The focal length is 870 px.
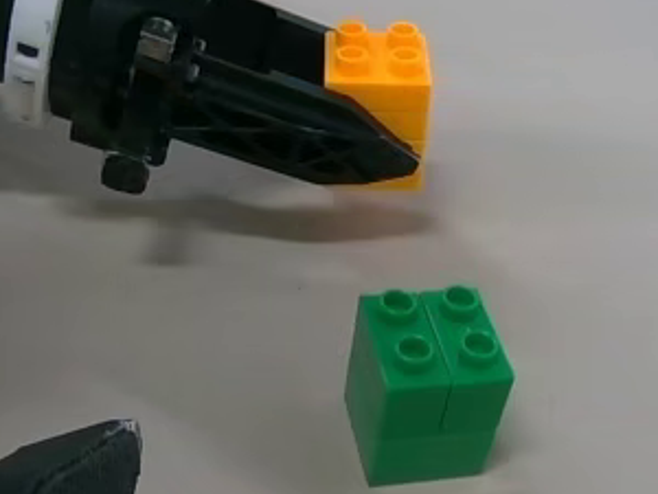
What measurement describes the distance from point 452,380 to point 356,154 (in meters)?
0.088

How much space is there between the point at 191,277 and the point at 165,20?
0.073 metres

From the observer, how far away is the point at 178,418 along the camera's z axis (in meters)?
0.225

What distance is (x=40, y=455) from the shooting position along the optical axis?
82 mm

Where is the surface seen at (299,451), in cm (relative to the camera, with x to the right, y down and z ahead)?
(-0.8, 5.3, 22.0)

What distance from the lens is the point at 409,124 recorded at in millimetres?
271

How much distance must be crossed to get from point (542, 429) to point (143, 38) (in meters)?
0.147

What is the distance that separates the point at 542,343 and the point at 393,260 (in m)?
0.054

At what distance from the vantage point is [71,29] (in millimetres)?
236

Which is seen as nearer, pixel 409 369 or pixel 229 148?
pixel 409 369

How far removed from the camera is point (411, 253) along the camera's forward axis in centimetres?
27.9

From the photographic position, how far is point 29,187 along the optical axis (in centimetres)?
29.0

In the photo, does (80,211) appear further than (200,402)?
Yes

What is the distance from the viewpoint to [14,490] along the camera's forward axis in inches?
2.89

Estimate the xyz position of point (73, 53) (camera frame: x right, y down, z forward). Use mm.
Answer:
(-67, -50, 238)

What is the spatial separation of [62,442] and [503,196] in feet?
0.788

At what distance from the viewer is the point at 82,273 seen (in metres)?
0.262

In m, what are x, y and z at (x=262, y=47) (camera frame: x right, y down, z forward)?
(-0.020, -0.060, 0.274)

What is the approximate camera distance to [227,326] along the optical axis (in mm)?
249
